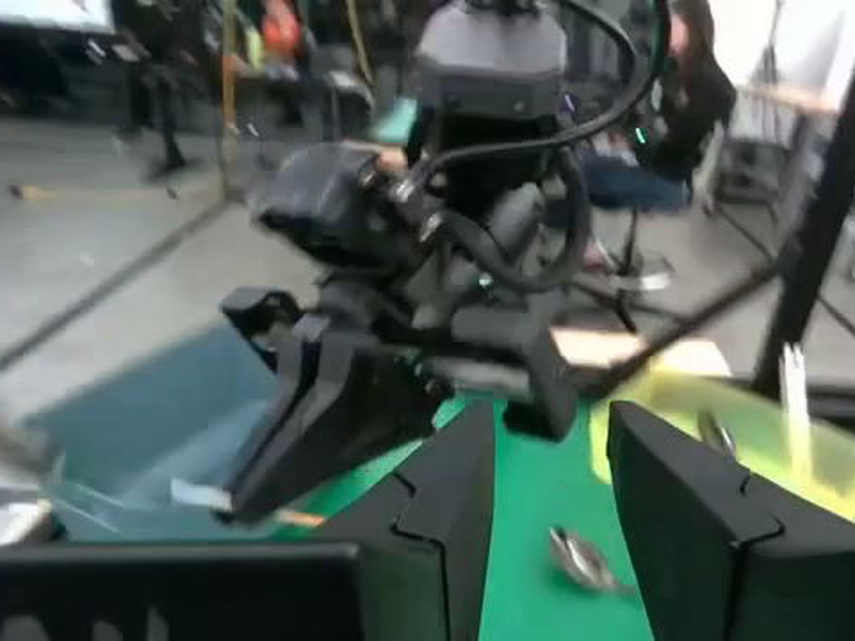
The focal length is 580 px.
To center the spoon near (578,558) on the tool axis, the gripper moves 5.6 centimetres to the right and 30.1 centimetres down.
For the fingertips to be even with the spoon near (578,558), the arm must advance 30.0 centimetres.
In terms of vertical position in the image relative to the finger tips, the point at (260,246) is further up.
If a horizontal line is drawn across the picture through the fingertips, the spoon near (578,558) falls below it.
